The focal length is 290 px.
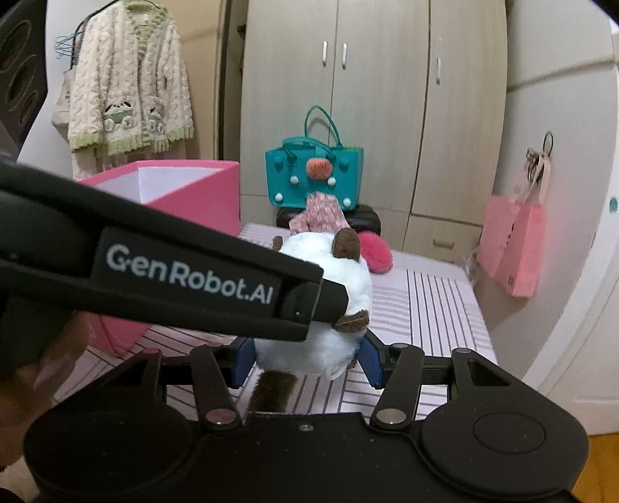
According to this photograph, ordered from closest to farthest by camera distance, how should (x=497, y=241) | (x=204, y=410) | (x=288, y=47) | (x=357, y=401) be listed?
(x=204, y=410)
(x=357, y=401)
(x=497, y=241)
(x=288, y=47)

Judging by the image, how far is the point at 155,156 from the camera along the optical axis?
1040 mm

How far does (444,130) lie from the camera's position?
2.921 feet

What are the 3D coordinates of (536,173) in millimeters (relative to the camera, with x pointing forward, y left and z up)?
(601, -667, 271)

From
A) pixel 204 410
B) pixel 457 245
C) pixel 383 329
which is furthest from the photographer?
pixel 457 245

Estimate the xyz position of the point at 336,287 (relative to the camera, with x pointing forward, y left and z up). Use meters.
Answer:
(0.105, -0.011, -0.007)

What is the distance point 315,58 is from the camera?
0.83 m

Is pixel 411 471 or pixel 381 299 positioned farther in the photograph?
pixel 381 299

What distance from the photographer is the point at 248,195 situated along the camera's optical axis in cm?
112.2

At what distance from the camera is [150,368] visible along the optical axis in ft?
0.26

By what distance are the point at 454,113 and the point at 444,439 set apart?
1134mm

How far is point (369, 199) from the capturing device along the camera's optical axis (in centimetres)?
106.7

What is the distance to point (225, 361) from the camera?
10.7cm

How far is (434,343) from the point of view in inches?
9.69

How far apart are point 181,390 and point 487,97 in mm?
1230

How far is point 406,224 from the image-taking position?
43.01 inches

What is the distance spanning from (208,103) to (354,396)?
1261 mm

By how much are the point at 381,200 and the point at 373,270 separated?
0.79 m

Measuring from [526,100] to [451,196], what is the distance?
20.26 inches

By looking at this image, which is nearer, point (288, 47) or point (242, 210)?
point (288, 47)

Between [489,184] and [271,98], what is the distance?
0.91 m

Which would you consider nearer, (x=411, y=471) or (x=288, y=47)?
(x=411, y=471)

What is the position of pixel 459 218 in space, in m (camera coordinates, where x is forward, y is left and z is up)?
(1.042, -0.628, 0.199)
